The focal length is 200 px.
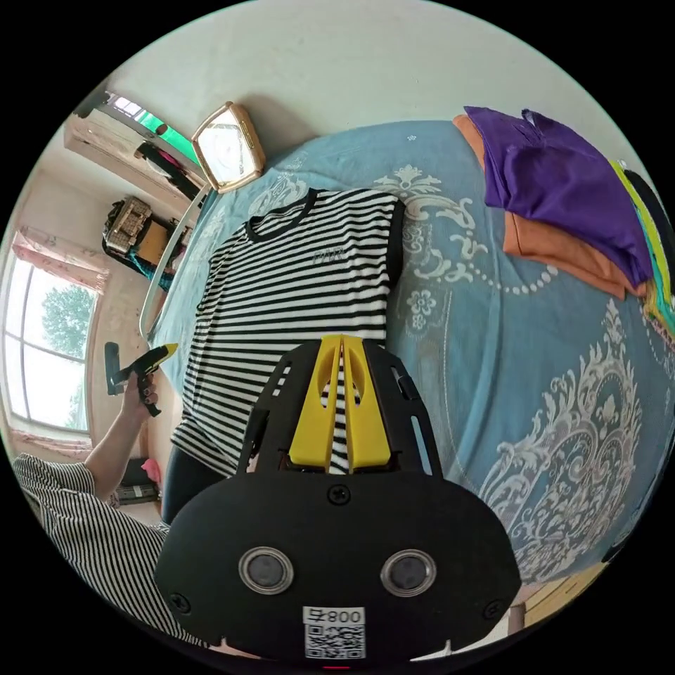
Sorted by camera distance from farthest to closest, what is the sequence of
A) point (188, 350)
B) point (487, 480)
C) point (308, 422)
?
point (188, 350), point (487, 480), point (308, 422)

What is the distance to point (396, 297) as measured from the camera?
24.6cm

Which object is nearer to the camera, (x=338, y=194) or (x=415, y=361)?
(x=415, y=361)

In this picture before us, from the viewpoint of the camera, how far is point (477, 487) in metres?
0.151

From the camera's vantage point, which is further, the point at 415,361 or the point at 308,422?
the point at 415,361

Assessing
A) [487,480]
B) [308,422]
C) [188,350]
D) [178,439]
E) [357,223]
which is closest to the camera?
[308,422]

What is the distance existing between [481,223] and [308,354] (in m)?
0.305

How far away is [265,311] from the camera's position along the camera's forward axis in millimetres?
348

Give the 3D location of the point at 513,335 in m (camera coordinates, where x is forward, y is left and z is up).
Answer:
(0.172, -0.204, 0.008)

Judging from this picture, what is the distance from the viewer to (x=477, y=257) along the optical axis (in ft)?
0.675

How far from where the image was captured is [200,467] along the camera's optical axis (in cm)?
33.3

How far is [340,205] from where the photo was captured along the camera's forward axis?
31.8cm

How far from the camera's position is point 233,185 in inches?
23.08

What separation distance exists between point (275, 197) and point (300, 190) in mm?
90

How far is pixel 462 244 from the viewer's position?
21.8 centimetres

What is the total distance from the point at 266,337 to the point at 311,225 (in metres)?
0.233

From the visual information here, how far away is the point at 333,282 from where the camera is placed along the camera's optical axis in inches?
11.52

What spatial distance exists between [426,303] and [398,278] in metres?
0.052

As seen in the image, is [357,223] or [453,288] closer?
[453,288]

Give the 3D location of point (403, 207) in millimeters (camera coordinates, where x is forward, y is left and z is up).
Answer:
(253, -104, 209)

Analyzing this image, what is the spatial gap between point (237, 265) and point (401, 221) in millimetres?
386

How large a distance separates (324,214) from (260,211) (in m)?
0.252

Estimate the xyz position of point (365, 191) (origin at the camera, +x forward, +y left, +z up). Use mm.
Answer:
(285, -52, 264)
